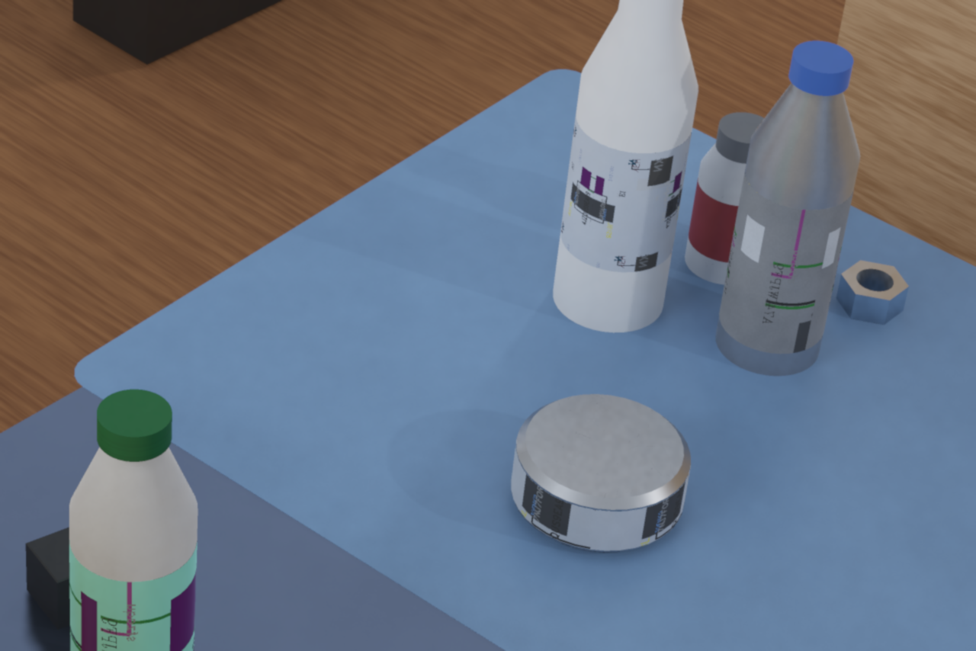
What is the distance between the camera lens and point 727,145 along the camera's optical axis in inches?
55.24

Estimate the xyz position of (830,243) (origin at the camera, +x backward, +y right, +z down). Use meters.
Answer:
(-1.342, 0.174, -0.042)

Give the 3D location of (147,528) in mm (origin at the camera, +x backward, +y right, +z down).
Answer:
(-1066, -137, 82)

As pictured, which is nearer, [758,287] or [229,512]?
[229,512]

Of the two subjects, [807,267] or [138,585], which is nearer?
[138,585]

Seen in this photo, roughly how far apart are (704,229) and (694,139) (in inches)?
5.50

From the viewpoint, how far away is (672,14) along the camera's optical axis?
130.4 cm

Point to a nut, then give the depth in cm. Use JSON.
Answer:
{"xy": [872, 292], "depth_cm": 142.4}

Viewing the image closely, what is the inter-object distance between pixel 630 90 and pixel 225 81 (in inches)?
59.85

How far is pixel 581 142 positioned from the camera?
1.349 metres

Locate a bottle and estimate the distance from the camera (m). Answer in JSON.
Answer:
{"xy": [133, 535], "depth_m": 1.066}

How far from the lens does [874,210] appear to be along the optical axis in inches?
73.88

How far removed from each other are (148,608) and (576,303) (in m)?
0.385

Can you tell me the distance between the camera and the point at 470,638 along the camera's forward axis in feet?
3.977

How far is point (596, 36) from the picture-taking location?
292.7 centimetres

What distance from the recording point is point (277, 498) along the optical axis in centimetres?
127.6

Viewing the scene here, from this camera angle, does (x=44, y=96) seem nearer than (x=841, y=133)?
No

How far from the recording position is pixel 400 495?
128.6 cm

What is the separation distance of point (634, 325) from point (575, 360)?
1.71 inches
